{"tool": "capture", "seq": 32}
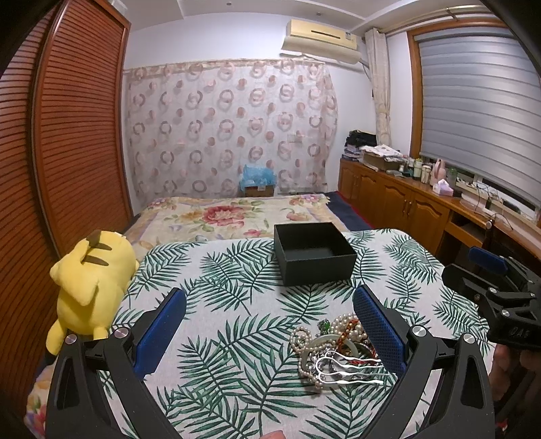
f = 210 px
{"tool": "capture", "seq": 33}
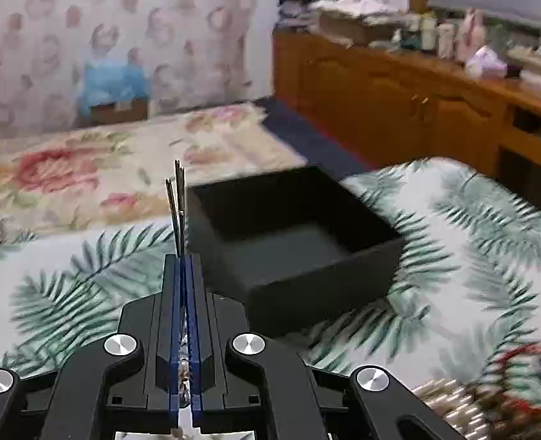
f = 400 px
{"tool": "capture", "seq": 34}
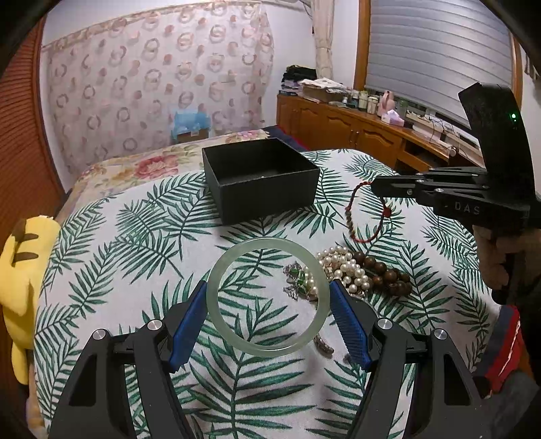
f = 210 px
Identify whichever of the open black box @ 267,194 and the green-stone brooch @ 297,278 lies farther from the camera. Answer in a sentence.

The farther one is the open black box.

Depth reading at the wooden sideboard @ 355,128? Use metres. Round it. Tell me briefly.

Around 1.3m.

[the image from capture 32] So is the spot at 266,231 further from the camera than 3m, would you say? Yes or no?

no

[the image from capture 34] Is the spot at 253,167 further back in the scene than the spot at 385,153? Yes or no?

no

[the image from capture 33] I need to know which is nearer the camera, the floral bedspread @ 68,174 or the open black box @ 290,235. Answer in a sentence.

The open black box is in front.

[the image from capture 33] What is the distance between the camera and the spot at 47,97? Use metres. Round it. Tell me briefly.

Close to 1.7m.

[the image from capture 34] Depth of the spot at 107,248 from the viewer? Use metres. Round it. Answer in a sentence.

Its depth is about 0.2m.

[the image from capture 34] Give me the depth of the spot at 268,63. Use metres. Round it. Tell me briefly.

1.7m.

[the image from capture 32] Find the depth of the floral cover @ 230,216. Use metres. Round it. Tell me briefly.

Estimated at 1.3m.

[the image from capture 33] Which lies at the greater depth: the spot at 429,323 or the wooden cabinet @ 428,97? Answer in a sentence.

The wooden cabinet @ 428,97 is deeper.

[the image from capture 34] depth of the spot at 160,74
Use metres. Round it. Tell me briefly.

Somewhere near 1.3m.

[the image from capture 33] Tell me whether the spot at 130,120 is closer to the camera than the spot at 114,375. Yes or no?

no

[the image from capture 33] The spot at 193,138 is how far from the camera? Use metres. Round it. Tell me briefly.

1.3m from the camera.

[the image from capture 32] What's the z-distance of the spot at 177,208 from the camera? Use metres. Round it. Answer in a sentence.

I'd say 1.3m.

